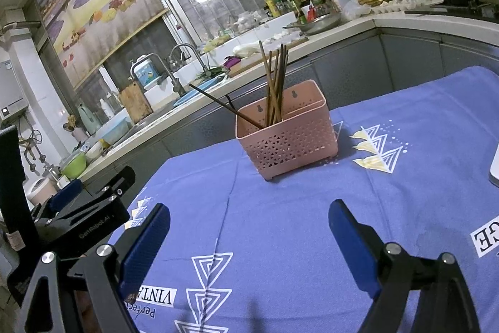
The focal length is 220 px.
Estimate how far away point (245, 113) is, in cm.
43.8
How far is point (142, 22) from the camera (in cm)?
122.0
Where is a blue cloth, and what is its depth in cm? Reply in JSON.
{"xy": [282, 299], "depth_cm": 21.8}
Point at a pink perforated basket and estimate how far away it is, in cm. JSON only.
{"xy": [303, 139], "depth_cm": 36.2}
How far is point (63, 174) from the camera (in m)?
1.07
